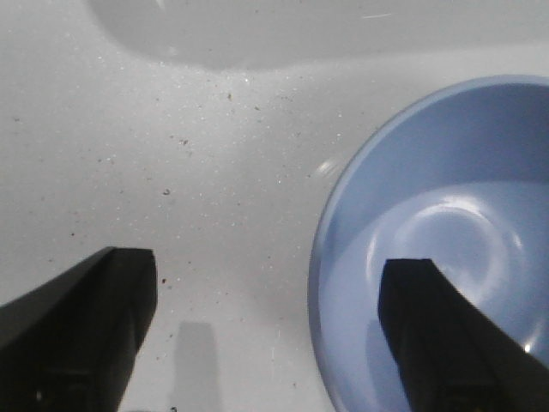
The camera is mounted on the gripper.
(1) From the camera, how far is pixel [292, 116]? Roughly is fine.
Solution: Maybe 0.19 meters.
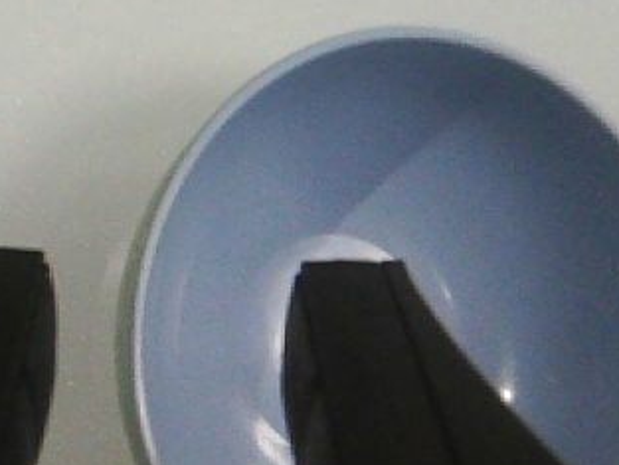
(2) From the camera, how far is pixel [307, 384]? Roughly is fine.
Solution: Maybe 0.10 meters.
